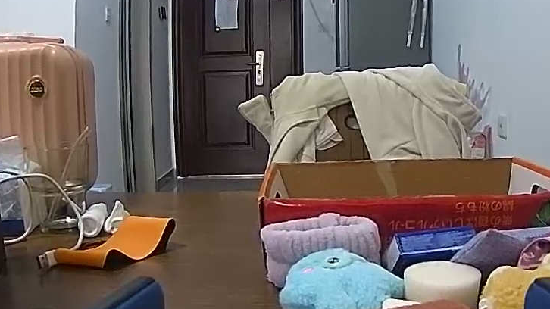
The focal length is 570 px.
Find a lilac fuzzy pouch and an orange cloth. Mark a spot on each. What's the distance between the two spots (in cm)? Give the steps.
Lilac fuzzy pouch: at (292, 241), depth ≈ 46.6 cm
Orange cloth: at (140, 238), depth ≈ 57.2 cm
Offset across the image ≈ 17.6 cm
Depth offset = 57.2 - 46.6 = 10.6 cm
Total distance = √(offset across the image² + depth offset²) = √(17.6² + 10.6²) = 20.5 cm
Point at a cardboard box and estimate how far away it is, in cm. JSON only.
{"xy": [396, 204], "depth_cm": 51.3}
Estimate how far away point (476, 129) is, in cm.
244.5
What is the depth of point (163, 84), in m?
4.646
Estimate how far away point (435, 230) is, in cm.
47.4
